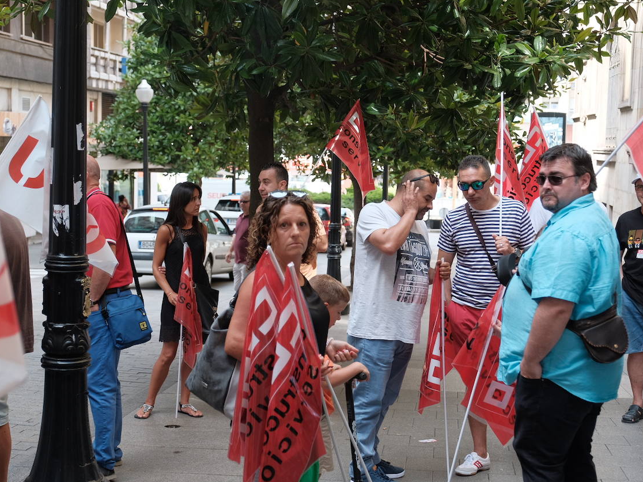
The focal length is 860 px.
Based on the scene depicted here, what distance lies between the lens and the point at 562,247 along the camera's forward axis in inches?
140

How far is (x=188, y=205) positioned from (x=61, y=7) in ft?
8.48

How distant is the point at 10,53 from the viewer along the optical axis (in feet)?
92.7

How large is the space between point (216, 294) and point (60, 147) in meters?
3.07

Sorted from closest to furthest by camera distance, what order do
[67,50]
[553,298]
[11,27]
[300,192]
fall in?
1. [553,298]
2. [67,50]
3. [300,192]
4. [11,27]

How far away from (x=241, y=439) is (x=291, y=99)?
525cm

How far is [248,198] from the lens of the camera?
9246mm

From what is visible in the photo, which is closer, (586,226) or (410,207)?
(586,226)

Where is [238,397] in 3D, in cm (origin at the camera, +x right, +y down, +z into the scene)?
(-33, 63, 344)

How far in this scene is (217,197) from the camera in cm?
4608

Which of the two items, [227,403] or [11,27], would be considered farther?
[11,27]

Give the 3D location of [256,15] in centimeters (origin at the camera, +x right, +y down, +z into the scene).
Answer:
(-47, -165, 627)

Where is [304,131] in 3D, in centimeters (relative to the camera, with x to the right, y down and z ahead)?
(-23, -149, 1167)

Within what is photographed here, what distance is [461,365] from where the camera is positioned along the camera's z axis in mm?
5426

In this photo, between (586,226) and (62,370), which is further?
(62,370)

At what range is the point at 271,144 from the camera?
8.09 m

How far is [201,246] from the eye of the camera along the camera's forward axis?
704 centimetres

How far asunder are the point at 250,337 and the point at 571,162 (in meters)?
1.60

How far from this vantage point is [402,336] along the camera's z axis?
5079 millimetres

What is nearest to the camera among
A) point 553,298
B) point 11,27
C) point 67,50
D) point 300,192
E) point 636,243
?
point 553,298

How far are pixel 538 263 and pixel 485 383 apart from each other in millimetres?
1773

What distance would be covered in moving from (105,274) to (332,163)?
10.2 meters

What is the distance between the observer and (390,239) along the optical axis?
16.1 feet
